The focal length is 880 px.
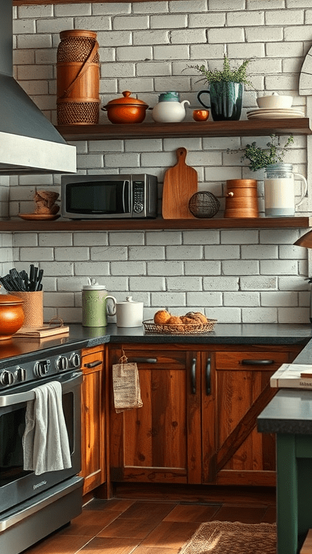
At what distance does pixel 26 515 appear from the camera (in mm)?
3753

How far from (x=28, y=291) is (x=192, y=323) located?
89cm

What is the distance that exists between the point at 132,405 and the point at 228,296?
0.97 metres

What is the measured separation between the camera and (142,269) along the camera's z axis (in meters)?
5.30

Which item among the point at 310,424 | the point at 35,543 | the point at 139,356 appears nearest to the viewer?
the point at 310,424

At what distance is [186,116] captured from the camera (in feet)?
17.1

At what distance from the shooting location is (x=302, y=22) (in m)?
5.06

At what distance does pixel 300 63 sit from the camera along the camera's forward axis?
5081mm

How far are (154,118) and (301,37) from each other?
38.0 inches

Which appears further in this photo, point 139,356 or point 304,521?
point 139,356

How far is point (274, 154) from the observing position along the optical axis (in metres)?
5.03

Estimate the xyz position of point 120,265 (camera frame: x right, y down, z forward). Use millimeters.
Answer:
(-217, -72, 5337)

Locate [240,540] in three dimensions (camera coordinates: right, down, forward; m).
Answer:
(0.38, 1.19, 4.02)

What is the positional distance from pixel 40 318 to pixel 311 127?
185 cm

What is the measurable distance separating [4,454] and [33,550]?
563 mm

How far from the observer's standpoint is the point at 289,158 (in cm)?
510

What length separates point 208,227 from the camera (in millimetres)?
4931

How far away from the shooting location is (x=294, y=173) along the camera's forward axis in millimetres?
5025

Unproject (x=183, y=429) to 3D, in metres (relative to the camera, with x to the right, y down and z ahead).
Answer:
(0.14, 0.80, 4.67)

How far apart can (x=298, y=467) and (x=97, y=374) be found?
7.59 feet

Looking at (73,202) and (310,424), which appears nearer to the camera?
(310,424)

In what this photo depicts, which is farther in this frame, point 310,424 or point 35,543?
point 35,543

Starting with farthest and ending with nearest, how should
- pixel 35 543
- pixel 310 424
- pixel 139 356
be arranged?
pixel 139 356 > pixel 35 543 > pixel 310 424
